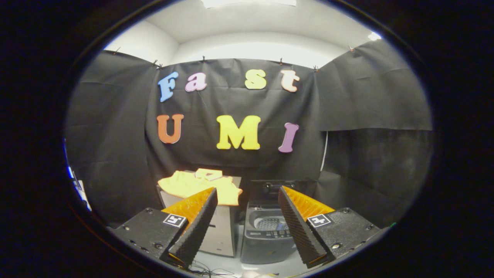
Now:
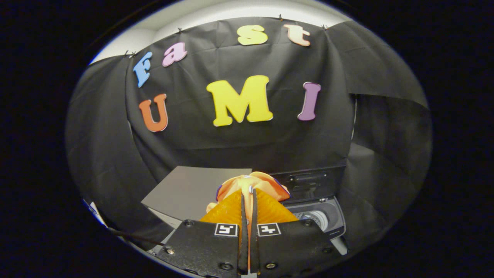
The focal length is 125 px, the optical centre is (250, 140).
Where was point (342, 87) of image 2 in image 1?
[316, 125]
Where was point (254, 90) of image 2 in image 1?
[249, 126]
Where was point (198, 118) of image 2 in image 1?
[205, 140]
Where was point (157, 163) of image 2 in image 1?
[157, 168]
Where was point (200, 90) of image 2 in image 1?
[211, 120]
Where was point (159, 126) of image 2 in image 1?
[171, 139]
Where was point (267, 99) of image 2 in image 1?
[257, 134]
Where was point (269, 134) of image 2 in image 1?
[256, 160]
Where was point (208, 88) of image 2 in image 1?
[217, 119]
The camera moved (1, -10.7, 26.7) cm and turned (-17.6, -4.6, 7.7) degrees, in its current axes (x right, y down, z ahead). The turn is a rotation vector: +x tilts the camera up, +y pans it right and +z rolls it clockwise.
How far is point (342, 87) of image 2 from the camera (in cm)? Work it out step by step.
In image 1: (316, 125)
Lens distortion: too large to triangulate
Depth by eye ≈ 57.3 cm
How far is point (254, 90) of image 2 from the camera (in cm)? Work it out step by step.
In image 1: (249, 126)
Lens distortion: too large to triangulate
Depth by eye ≈ 65.2 cm
